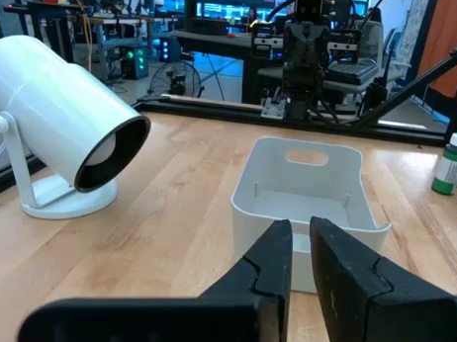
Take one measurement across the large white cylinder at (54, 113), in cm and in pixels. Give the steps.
Actual size ≈ 12.9 cm
Edges: (11, 169), (87, 72)
Size in the image = sqrt((87 - 11)^2 + (169 - 72)^2) = 123 px
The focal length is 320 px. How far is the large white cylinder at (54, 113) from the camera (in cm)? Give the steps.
Distance = focal length * actual size / size in the image = 320 * 12.9 / 123 = 33.6 cm
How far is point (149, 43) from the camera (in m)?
4.083
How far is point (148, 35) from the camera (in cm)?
397.0
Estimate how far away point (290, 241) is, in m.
0.086
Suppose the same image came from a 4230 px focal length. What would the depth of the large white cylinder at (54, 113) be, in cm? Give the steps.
Distance = focal length * actual size / size in the image = 4230 * 12.9 / 123 = 443.6 cm
